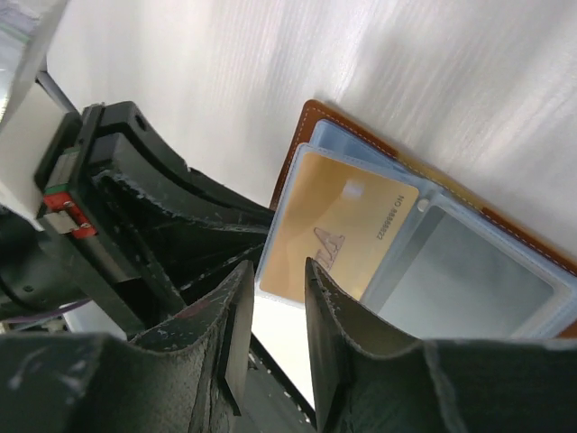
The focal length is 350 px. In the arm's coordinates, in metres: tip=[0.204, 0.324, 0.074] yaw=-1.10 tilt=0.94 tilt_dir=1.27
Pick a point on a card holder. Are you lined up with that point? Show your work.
Card holder: pixel (519, 286)
Spot straight below the gripper: (318, 252)
Gap right in the picture ≈ 0.078 m
Gap up in the picture ≈ -0.001 m
Picture right, in the arm's axes = (cos(yaw), sin(yaw)) = (cos(-1.10), sin(-1.10)) = (0.454, -0.891)
Picture up, in the arm's axes = (-sin(yaw), cos(yaw)) = (0.891, 0.454)
Move = gap right × picture right + gap up × picture up = 0.078 × (0.454, -0.891) + (-0.001) × (0.891, 0.454) = (0.035, -0.070) m
Target = tip + move = (0.204, 0.324) + (0.035, -0.070) = (0.239, 0.254) m
Distance to move = √(0.035² + (-0.070)²) = 0.078 m
Lined up (within 0.02 m)? 0.078 ≥ 0.02, so no
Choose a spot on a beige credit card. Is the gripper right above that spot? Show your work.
Beige credit card: pixel (345, 214)
Spot straight below the gripper: (318, 252)
Gap right in the picture ≈ 0.011 m
Gap up in the picture ≈ 0.019 m
Picture right, in the arm's axes = (cos(yaw), sin(yaw)) = (cos(-1.10), sin(-1.10)) = (0.454, -0.891)
Picture up, in the arm's axes = (-sin(yaw), cos(yaw)) = (0.891, 0.454)
Move = gap right × picture right + gap up × picture up = 0.011 × (0.454, -0.891) + 0.019 × (0.891, 0.454) = (0.022, -0.001) m
Target = tip + move = (0.204, 0.324) + (0.022, -0.001) = (0.226, 0.323) m
Distance to move = √(0.022² + (-0.001)²) = 0.022 m
Lined up (within 0.02 m)? 0.022 ≥ 0.02, so no
